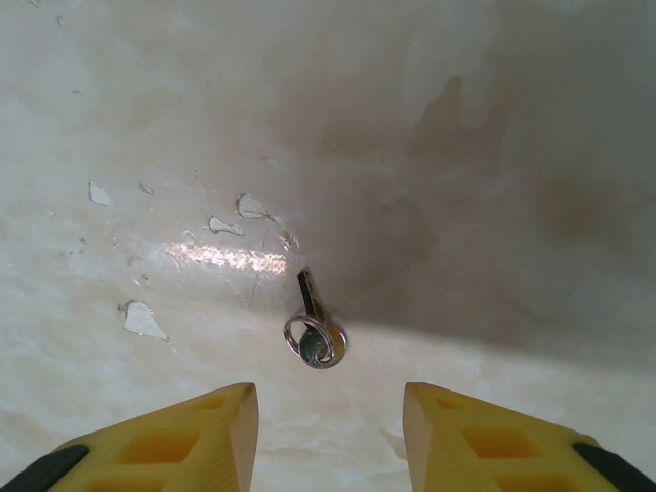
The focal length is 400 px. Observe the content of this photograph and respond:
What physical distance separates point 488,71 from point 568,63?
16 millimetres

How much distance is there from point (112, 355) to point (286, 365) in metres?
0.06

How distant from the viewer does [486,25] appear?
0.278ft

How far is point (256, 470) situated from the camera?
143 mm

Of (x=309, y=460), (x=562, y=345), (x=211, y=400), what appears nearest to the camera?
(x=211, y=400)

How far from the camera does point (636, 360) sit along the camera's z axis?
103 mm

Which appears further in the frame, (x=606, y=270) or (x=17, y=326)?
(x=17, y=326)

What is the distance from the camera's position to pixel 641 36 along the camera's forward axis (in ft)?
0.26

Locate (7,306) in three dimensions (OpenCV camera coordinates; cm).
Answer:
(-11.3, 2.0, 14.0)

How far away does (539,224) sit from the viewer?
96mm

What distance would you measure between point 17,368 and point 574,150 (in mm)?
194

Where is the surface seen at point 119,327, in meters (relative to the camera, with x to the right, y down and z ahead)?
(-0.069, 0.026, 0.133)

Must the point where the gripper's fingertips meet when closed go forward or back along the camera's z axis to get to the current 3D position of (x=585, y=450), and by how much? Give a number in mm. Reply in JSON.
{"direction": "back", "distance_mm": 31}

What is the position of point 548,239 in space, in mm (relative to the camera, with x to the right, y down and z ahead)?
(53, -3, 97)

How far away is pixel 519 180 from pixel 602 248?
26 mm

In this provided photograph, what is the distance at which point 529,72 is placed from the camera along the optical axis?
0.09 m

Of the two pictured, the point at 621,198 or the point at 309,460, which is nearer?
the point at 621,198

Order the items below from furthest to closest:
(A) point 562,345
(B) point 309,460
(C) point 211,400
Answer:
1. (B) point 309,460
2. (A) point 562,345
3. (C) point 211,400

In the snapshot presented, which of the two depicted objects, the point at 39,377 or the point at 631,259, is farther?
the point at 39,377

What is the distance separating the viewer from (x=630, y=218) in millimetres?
92

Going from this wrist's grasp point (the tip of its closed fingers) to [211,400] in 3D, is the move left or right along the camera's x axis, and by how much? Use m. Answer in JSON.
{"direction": "left", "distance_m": 0.024}

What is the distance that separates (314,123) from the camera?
0.10 metres

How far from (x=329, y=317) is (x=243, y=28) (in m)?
0.08

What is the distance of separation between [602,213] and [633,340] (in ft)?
0.12

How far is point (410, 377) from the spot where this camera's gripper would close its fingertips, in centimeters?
3.4

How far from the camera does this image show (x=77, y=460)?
61 mm

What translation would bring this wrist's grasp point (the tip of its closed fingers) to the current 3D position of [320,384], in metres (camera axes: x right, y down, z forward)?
(-0.003, 0.006, 0.032)
